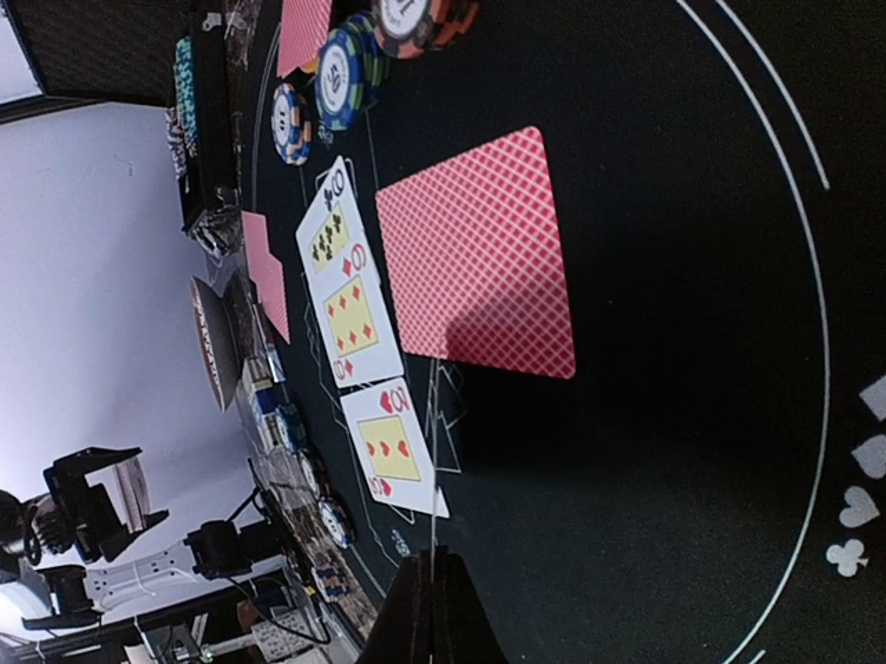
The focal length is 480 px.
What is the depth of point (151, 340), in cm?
73.5
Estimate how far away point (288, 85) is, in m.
0.212
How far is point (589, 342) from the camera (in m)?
0.108
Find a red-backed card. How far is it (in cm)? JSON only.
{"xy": [468, 224], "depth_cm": 13.5}
